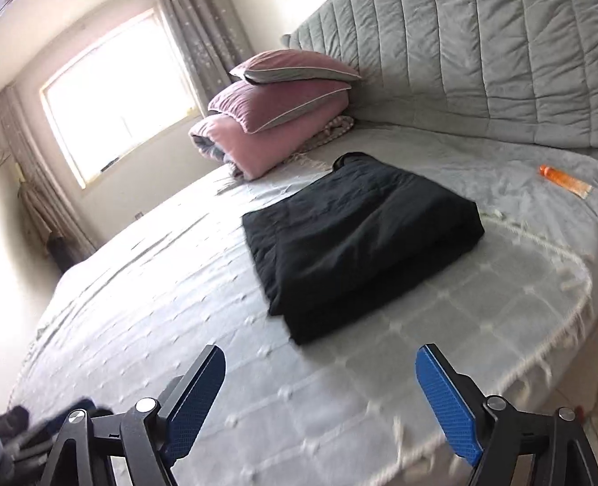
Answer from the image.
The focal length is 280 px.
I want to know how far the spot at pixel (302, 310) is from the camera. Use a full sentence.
As far as I can tell, the spot at pixel (302, 310) is 0.286 m from the camera.
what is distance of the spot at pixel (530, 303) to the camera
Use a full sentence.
The spot at pixel (530, 303) has a depth from the camera of 0.215 m.
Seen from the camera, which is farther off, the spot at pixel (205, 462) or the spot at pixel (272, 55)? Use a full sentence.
Of the spot at pixel (205, 462) and the spot at pixel (272, 55), the one farther from the camera is the spot at pixel (272, 55).
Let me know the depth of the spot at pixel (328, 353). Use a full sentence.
From the viewpoint of this photo, the spot at pixel (328, 353) is 0.289 m away.
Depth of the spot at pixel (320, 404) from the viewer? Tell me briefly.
The depth of the spot at pixel (320, 404) is 0.240 m.
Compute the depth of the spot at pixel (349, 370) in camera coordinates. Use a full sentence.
The camera depth at the spot at pixel (349, 370) is 0.261 m.
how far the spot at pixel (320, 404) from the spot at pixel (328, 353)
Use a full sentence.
A string stretched from the spot at pixel (320, 404) to the spot at pixel (328, 353) would measure 0.063 m.
